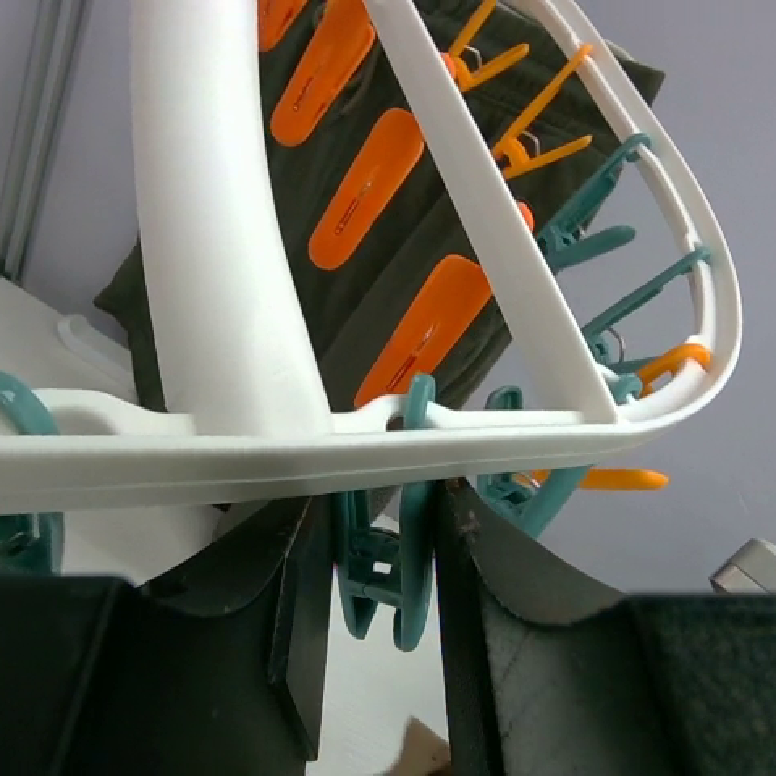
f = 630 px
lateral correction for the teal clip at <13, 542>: left
